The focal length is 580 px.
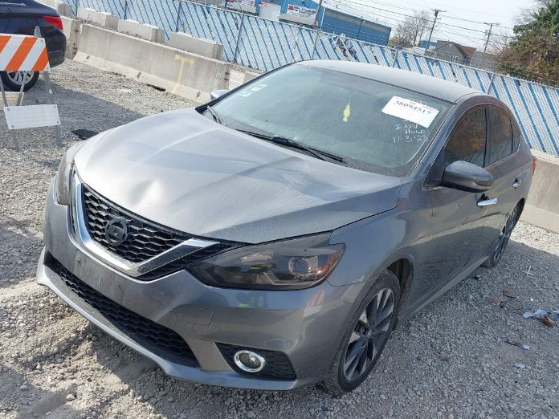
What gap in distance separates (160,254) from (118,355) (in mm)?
935

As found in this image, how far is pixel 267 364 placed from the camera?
2.78 meters

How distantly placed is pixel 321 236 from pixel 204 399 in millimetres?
1120

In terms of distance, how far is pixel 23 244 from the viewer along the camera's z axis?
14.6 feet

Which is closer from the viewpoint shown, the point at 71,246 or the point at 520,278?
the point at 71,246

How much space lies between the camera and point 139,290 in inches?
108

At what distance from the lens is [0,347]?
10.4 feet

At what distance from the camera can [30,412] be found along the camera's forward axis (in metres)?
2.77

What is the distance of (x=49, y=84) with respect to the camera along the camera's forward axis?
23.5ft

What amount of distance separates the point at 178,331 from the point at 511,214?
4152mm

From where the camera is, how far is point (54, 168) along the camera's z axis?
621 cm

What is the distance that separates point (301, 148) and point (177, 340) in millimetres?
1484

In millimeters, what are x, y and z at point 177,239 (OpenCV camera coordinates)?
(-476, 140, 2721)

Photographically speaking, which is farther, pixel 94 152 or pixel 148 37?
pixel 148 37

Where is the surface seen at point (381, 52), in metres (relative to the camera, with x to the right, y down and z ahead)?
(2.91, -4.50, 16.85)

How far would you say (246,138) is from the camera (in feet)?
12.2

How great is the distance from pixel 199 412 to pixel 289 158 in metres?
1.52

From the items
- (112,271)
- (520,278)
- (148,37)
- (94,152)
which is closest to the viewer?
(112,271)

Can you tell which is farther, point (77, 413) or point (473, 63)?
point (473, 63)

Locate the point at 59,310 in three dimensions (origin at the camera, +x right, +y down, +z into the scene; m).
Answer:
(-1.37, 0.62, 3.62)

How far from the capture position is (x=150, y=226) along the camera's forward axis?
2765 millimetres

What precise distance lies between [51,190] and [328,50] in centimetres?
1466

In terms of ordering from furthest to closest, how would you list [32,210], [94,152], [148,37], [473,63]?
[473,63]
[148,37]
[32,210]
[94,152]
